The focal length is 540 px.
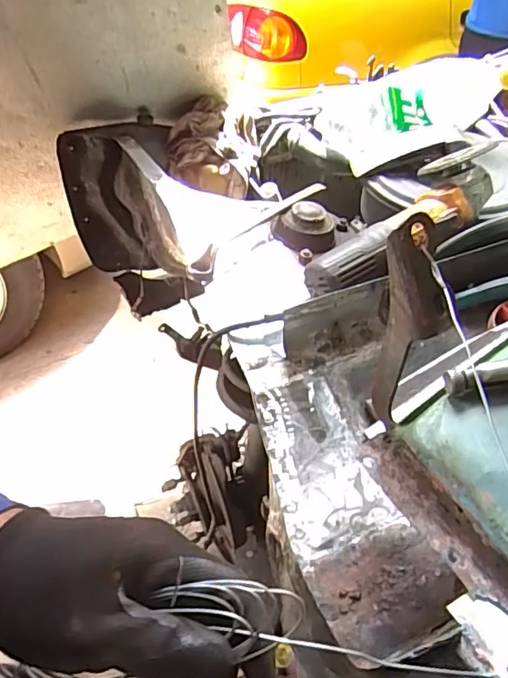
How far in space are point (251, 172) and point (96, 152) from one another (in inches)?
10.57

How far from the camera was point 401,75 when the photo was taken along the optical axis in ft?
2.66

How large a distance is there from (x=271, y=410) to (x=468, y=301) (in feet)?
0.80

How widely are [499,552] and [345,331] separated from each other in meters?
0.29

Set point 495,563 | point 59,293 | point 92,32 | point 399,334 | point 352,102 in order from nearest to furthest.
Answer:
point 495,563 → point 399,334 → point 92,32 → point 352,102 → point 59,293

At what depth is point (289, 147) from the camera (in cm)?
97.3

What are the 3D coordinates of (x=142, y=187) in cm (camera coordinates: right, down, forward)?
(-18.1, -24.8, 90.3)

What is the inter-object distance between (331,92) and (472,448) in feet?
2.94

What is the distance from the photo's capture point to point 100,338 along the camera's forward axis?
2128mm

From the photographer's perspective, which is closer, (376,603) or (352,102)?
(376,603)

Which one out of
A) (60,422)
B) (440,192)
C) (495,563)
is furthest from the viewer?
(60,422)

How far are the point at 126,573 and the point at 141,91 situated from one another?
857mm

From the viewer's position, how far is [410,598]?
414 mm

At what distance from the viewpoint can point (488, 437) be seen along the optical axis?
35.2 cm

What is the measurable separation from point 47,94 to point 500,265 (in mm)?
718

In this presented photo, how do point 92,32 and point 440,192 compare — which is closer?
point 440,192

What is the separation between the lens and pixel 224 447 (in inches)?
41.36

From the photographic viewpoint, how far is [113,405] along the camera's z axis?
2.06m

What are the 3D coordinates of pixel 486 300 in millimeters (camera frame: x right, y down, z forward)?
(248, -42, 567)

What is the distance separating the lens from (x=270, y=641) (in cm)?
26.5

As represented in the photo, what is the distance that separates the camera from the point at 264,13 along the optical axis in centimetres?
237.7

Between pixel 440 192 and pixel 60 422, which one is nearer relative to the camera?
pixel 440 192

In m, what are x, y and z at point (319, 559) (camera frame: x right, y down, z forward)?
(0.055, 0.184, 0.451)
